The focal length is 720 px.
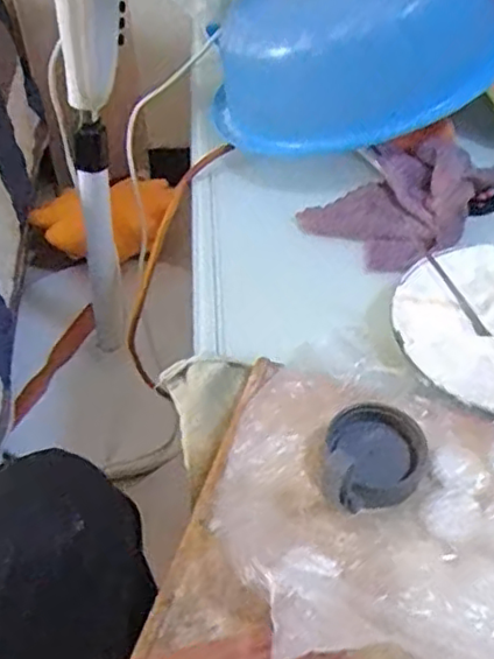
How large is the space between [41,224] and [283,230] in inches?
28.61

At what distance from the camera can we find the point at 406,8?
716 mm

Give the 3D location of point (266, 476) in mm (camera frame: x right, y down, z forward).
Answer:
(14, 107, 523)

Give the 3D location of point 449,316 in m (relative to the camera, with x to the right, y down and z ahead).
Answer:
(0.168, -0.010, 0.602)

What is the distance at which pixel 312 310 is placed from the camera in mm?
706

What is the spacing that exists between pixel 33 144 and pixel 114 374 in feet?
1.712

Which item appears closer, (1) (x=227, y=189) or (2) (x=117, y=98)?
(1) (x=227, y=189)

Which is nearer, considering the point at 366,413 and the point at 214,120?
the point at 366,413

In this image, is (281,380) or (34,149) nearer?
(281,380)

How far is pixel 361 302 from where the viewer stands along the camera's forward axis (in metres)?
0.701

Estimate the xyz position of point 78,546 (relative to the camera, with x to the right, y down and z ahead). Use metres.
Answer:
(-0.108, 0.139, 0.457)

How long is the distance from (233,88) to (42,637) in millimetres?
614

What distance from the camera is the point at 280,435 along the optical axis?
21.20 inches

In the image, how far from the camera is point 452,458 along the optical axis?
20.52 inches

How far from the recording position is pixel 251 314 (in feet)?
2.324

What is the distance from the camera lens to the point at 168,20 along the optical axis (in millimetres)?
1305

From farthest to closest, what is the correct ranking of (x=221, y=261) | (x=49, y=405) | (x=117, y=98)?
(x=117, y=98), (x=49, y=405), (x=221, y=261)

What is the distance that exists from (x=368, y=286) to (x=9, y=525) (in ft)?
1.326

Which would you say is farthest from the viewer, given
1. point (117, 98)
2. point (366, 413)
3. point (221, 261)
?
point (117, 98)

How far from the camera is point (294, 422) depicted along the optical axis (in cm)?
54.0

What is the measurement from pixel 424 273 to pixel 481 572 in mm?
286

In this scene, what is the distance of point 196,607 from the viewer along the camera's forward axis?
46.1 centimetres

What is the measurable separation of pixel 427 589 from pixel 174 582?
16.4 cm
